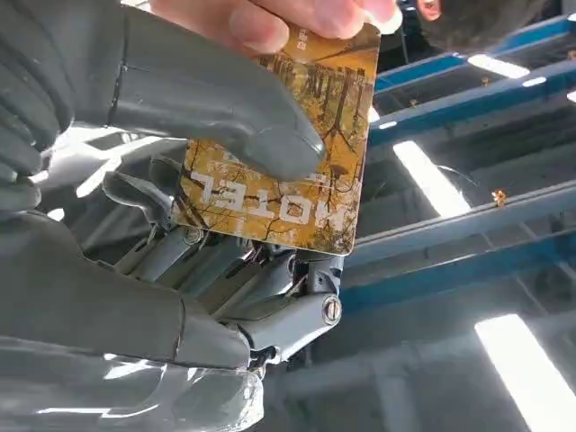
- camera range to the spot at 550,91 (cm): 388
- camera range to the spot at 506,103 (cm): 397
- camera range to the spot at 549,269 (cm): 224
- camera range to the spot at 369,250 (cm): 274
- camera range to the spot at 542,271 (cm): 225
- camera range to the spot at 484,287 (cm): 233
- the spot at 477,242 camera range (cm): 260
- the spot at 542,271 to the spot at 506,103 straight line (cm): 242
